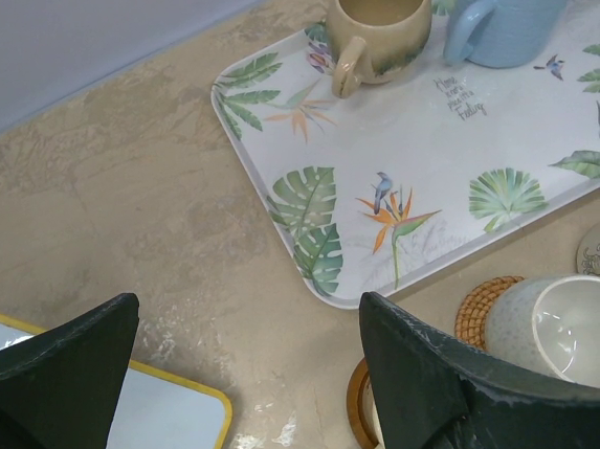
Query: If the hand keeps moving straight where it points, how far until the fingertips are level with the blue cup near 503,20?
Options: 26 in | 13 in | 111 in | 54 in
Result: 13 in
Query: How far does the hand need to go straight ahead to be even with the orange coaster near 470,318?
Options: 8 in | 4 in
Result: 4 in
Query: Quick one: lateral offset from the jaws to the orange coaster near 470,318?
Options: left by 7 in | right by 7 in
Result: right by 7 in
